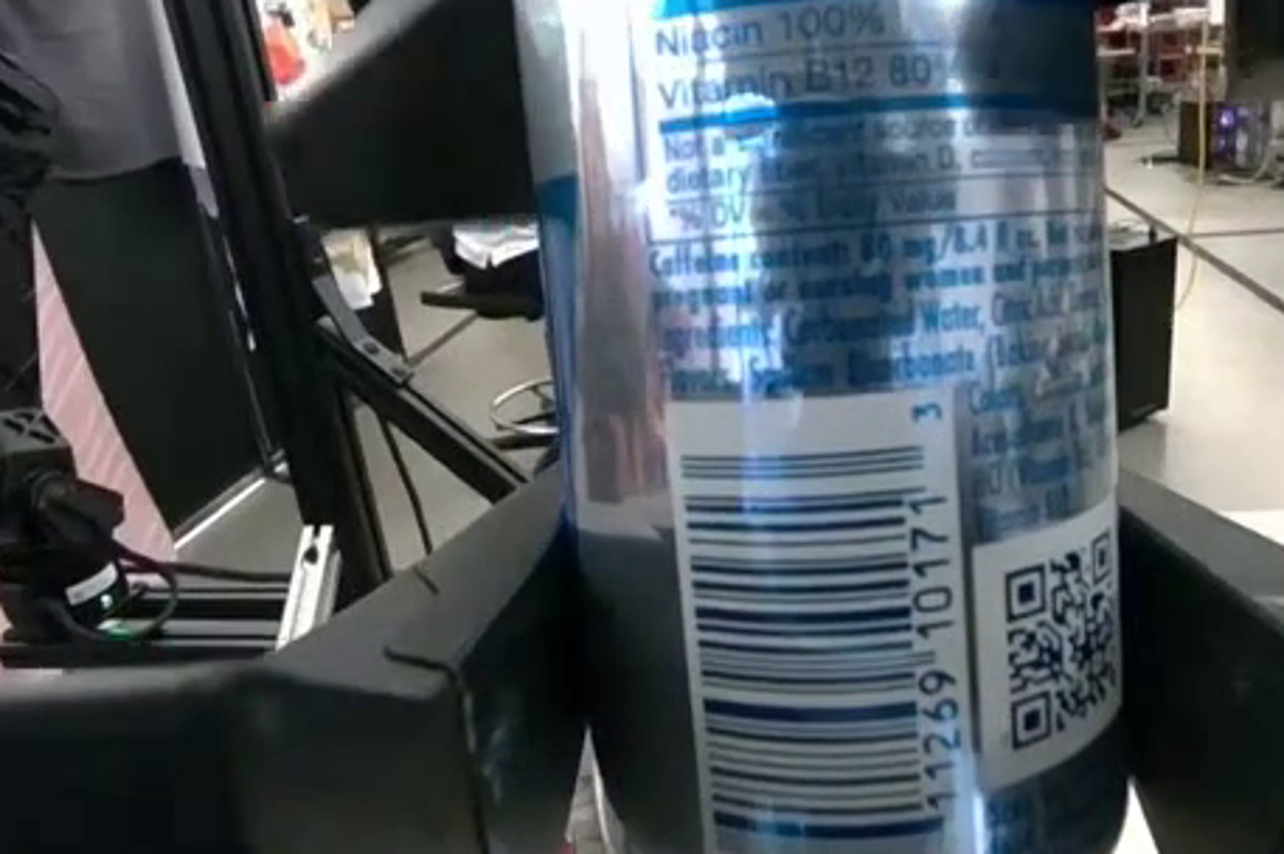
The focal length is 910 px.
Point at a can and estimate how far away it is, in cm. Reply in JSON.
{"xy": [810, 23], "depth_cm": 6.7}
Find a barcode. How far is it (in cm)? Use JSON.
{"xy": [819, 523], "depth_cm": 6.8}
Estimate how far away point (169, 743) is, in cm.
3.6
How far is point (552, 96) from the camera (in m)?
0.08
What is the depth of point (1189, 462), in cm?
245.7
